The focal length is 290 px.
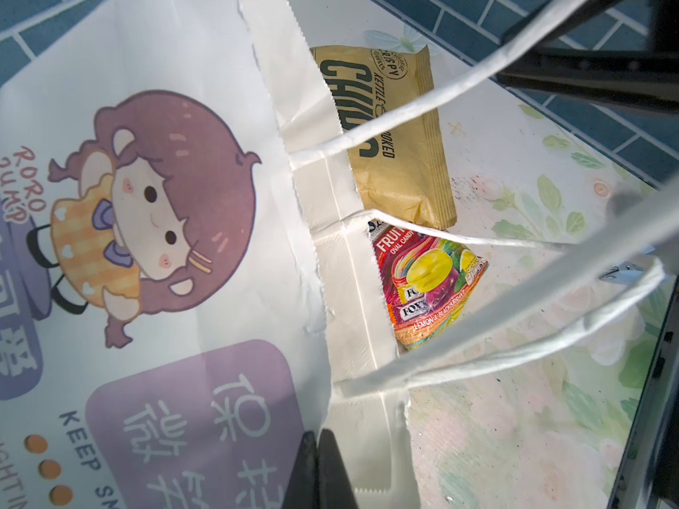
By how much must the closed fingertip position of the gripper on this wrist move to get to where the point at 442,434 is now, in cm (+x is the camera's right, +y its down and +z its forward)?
(10.3, 9.7, 17.0)

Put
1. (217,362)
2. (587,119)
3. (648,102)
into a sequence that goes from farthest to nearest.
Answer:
(587,119) → (648,102) → (217,362)

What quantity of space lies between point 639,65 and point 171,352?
0.20 meters

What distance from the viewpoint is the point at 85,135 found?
9.6 cm

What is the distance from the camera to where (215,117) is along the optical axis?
0.302ft

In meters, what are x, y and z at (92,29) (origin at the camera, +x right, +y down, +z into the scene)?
(-0.085, -0.072, 0.097)

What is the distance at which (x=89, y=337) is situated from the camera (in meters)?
0.09

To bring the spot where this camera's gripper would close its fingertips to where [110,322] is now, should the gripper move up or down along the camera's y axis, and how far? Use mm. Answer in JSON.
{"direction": "up", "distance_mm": 37}

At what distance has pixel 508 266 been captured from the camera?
13.61 inches

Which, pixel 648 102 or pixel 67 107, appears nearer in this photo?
pixel 67 107

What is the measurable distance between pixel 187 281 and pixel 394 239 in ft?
0.73

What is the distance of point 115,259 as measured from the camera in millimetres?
91

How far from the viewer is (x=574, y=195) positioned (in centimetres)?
40.9

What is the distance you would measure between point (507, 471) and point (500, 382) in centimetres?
7.1

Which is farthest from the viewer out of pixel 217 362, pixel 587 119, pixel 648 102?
pixel 587 119

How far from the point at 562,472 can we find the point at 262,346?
0.34 m

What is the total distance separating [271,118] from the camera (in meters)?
0.09

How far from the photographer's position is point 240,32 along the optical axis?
0.09 metres

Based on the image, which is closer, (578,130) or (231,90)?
(231,90)

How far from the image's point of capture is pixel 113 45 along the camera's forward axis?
0.312 feet

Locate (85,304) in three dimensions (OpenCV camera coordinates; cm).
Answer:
(-8.8, 1.6, 9.0)

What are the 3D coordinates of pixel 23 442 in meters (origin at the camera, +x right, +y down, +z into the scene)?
(-0.111, 0.061, 0.085)

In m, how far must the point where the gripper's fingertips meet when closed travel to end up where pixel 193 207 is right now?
0.08

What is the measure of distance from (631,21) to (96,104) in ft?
1.90

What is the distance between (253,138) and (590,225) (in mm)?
457

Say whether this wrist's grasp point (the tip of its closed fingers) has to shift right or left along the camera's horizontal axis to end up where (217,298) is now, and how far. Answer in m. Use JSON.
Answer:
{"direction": "left", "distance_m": 0.030}

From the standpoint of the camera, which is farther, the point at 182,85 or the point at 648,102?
the point at 648,102
